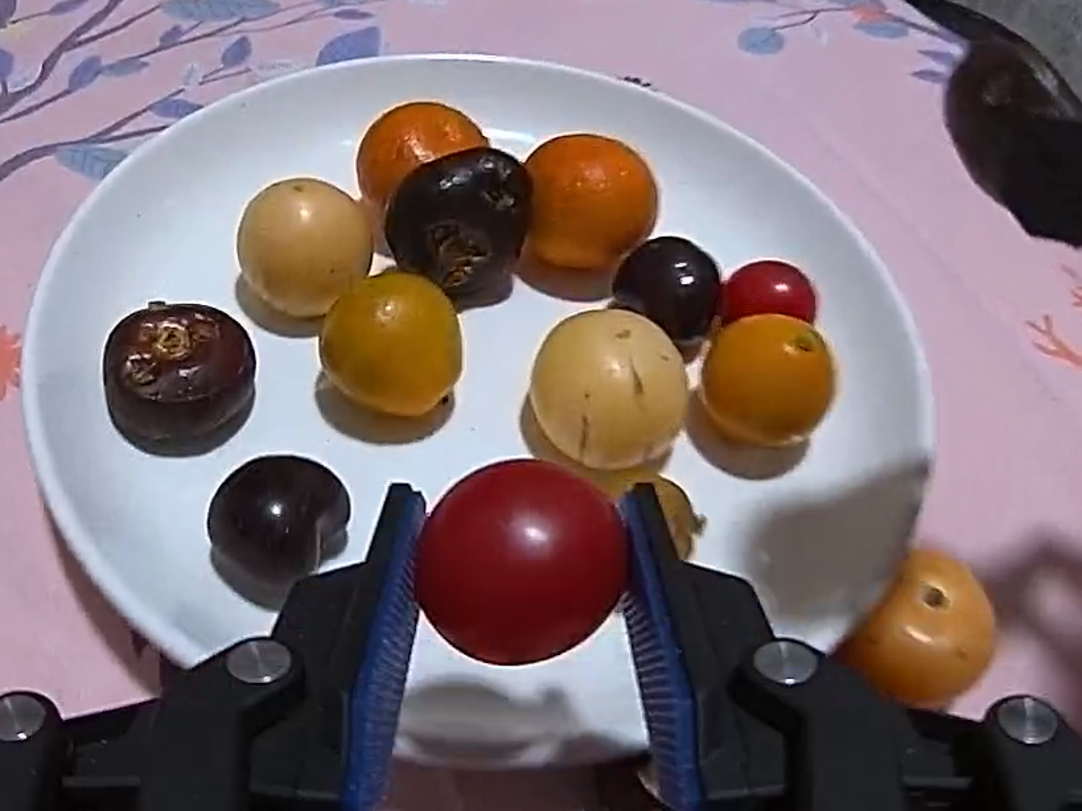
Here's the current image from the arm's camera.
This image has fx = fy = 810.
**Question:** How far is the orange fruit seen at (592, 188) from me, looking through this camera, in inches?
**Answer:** 9.6 in

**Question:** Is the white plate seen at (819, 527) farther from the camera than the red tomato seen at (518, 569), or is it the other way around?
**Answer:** the white plate

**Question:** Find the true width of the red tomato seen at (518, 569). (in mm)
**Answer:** 30 mm

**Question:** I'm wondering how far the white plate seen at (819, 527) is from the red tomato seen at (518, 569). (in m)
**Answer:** 0.127 m

